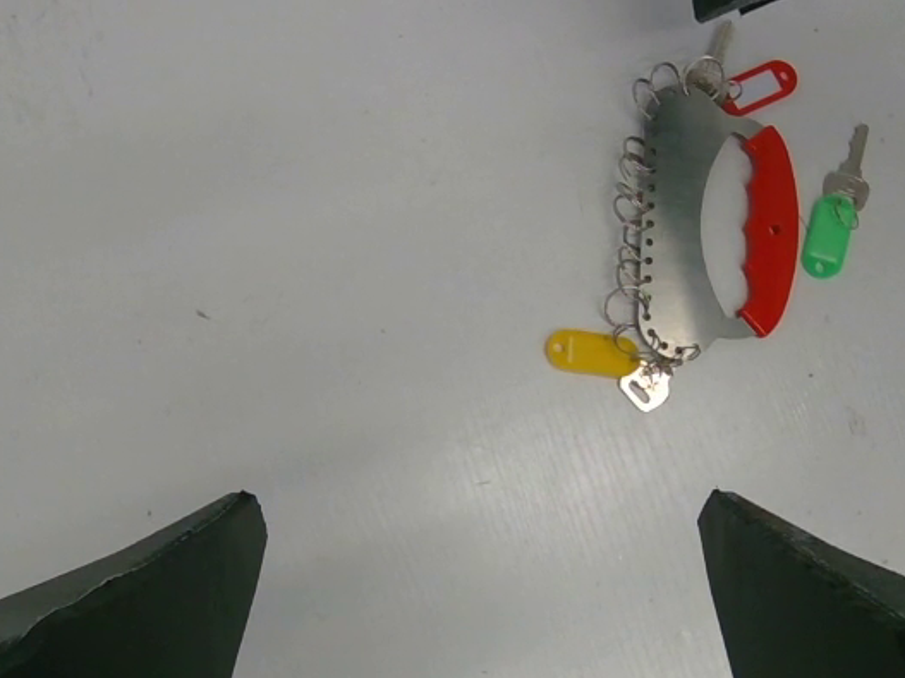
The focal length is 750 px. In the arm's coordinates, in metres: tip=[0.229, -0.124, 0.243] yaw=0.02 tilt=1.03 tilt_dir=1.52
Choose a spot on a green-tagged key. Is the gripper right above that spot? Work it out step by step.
Green-tagged key: at (845, 187)
Spot straight below the gripper: (441, 521)
Offset right in the image ≈ 0.223 m
Offset up in the image ≈ 0.185 m
Image right, in the arm's axes = (cos(yaw), sin(yaw)) = (cos(0.02), sin(0.02)) = (1.000, 0.020)
Image up, in the arm's axes = (-sin(yaw), cos(yaw)) = (-0.020, 1.000)
Move = offset right · image right + offset up · image up = 0.223 · (1.000, 0.020) + 0.185 · (-0.020, 1.000) = (0.219, 0.189) m
Goal = tip + move = (0.229, -0.124) + (0.219, 0.189) = (0.448, 0.065) m
Distance to move = √(0.219² + 0.189²) = 0.289 m
Lined up (within 0.02 m)? 0.289 ≥ 0.02, so no
